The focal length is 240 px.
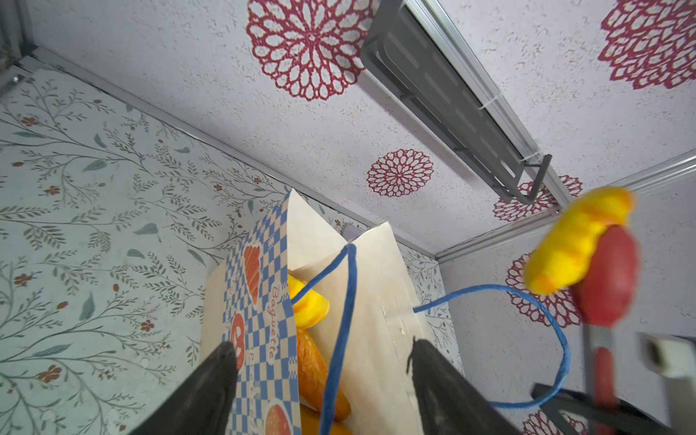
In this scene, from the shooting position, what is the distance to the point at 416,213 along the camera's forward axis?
2.514 ft

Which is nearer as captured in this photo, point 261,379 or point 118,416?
point 261,379

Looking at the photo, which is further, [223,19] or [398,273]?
[223,19]

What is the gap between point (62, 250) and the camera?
30.7 centimetres

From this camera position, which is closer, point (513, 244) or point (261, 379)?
point (261, 379)

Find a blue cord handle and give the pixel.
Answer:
(348,301)

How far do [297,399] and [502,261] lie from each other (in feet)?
2.894

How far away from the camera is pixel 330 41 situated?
399 millimetres

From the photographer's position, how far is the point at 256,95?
18.49 inches

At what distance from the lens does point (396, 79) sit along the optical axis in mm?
351

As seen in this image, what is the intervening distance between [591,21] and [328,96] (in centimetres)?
40.9

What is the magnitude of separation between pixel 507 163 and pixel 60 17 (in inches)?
32.17

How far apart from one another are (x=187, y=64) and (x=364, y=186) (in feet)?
1.501

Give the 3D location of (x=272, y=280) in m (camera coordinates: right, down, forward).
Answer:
(-0.047, 0.052, 0.207)

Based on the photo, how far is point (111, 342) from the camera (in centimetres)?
30.1

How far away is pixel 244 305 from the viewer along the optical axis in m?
0.247

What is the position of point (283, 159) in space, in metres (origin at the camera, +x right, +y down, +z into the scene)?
(-0.108, -0.129, 0.594)

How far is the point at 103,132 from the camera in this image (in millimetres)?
395
